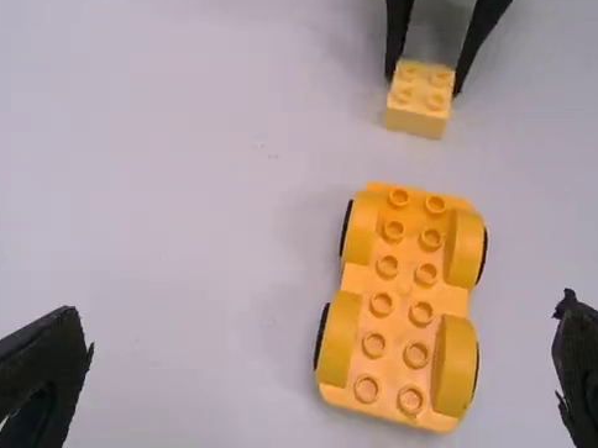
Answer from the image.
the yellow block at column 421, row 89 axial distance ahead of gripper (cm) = 17.6
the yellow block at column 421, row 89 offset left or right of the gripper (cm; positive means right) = 5.4
